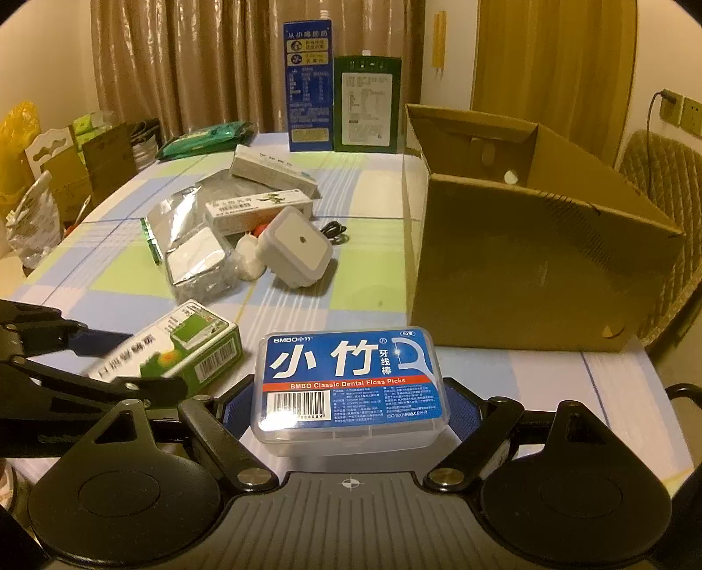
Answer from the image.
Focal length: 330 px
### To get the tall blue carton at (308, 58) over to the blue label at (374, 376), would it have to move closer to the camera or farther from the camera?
closer

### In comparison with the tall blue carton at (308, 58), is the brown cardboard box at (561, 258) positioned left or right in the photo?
right

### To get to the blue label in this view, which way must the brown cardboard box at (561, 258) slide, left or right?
left

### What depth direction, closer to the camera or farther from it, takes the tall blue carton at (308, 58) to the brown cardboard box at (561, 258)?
closer

